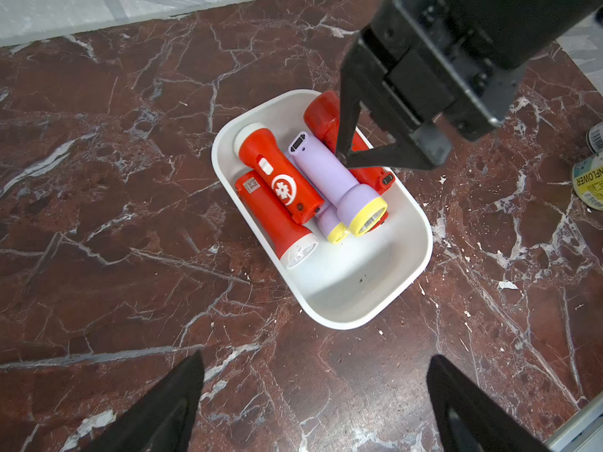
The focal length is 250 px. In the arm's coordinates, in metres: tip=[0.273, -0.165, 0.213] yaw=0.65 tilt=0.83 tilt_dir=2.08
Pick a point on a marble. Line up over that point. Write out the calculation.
Marble: at (72, 235)
Spot straight below the gripper: (287, 337)
Gap right in the picture ≈ -0.247 m
Gap up in the picture ≈ 0.103 m
Picture right, in the arm's axes = (cos(yaw), sin(yaw)) = (cos(0.65), sin(0.65)) = (0.796, 0.605)
Picture up, in the arm's axes = (-sin(yaw), cos(yaw)) = (-0.605, 0.796)
Move = gap right * picture right + gap up * picture up = -0.247 * (0.796, 0.605) + 0.103 * (-0.605, 0.796) = (-0.259, -0.067) m
Goal = tip + move = (0.273, -0.165) + (-0.259, -0.067) = (0.014, -0.232) m
Length of the move = sqrt((-0.259)^2 + (-0.067)^2) = 0.268 m
Lined up to begin with (within 0.02 m)? 0.268 >= 0.02, so no
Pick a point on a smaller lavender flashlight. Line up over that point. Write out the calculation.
Smaller lavender flashlight: at (330, 230)
Spot straight below the gripper: (287, 337)
Gap right in the picture ≈ 0.043 m
Gap up in the picture ≈ 0.107 m
Picture right, in the arm's axes = (cos(yaw), sin(yaw)) = (cos(0.65), sin(0.65)) = (0.796, 0.605)
Picture up, in the arm's axes = (-sin(yaw), cos(yaw)) = (-0.605, 0.796)
Move = gap right * picture right + gap up * picture up = 0.043 * (0.796, 0.605) + 0.107 * (-0.605, 0.796) = (-0.031, 0.111) m
Goal = tip + move = (0.273, -0.165) + (-0.031, 0.111) = (0.242, -0.054) m
Length of the move = sqrt((-0.031)^2 + 0.111^2) = 0.115 m
Lined up to begin with (within 0.02 m)? 0.115 >= 0.02, so no
